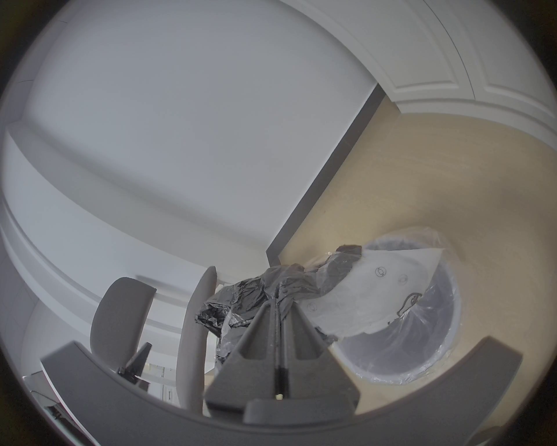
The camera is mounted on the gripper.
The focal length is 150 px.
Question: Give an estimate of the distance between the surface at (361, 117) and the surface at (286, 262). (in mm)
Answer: Close to 939 mm.

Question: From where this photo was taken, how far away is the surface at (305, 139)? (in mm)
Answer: That's 678 mm.

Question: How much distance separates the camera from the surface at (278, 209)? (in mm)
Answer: Roughly 816 mm.

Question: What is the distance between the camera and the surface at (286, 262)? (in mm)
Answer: Somewhere near 856 mm.

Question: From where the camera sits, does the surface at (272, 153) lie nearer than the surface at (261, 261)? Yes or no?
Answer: Yes.

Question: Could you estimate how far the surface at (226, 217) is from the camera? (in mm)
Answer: The camera is 762 mm from the surface at (226, 217).

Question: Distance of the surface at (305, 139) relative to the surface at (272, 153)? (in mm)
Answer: 179 mm or so.

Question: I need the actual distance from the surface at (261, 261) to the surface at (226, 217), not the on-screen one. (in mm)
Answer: I get 303 mm.

